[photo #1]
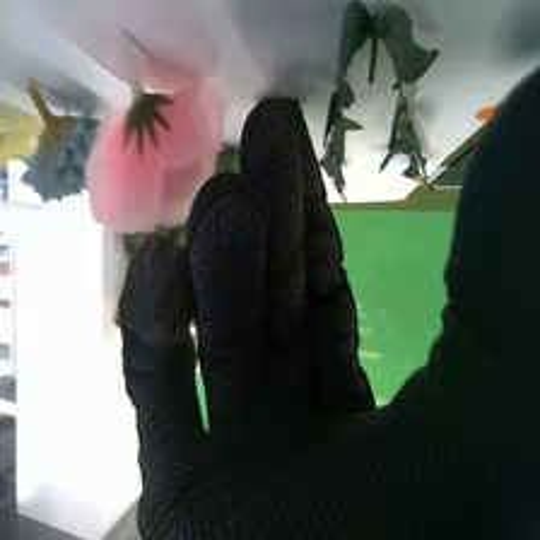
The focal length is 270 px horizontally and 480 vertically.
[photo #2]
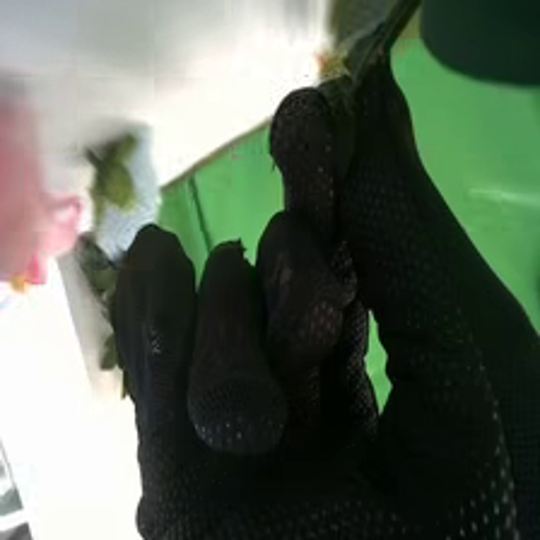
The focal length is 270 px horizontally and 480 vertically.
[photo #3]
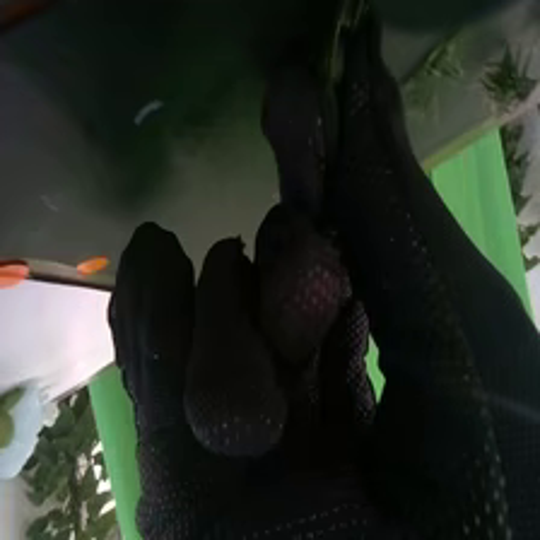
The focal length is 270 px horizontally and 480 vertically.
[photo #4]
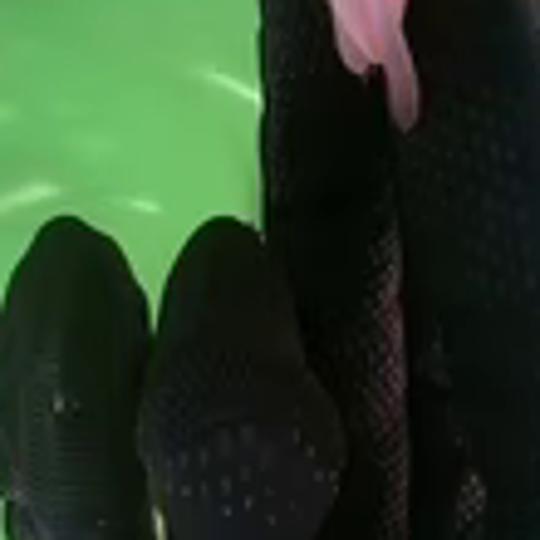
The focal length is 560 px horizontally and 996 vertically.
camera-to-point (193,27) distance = 3.9 ft
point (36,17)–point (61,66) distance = 0.2 ft
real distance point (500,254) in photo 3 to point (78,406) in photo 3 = 10.5 ft
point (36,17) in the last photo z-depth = 3.5 ft
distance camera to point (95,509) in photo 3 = 8.5 ft
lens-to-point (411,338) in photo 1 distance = 3.6 ft
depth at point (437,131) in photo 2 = 3.3 ft
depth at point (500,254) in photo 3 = 3.9 ft
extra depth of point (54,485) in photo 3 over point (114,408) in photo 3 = 3.8 ft
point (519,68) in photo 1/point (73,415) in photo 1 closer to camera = point (519,68) in photo 1
